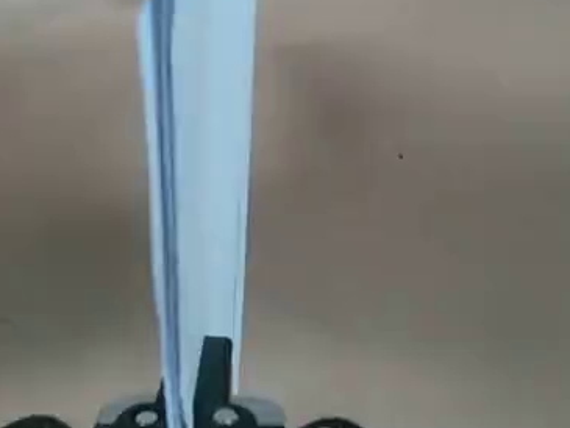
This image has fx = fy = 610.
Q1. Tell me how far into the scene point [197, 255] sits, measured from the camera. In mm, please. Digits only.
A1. 154

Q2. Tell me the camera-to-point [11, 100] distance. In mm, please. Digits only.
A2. 497

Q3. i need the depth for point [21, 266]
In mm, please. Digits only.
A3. 546

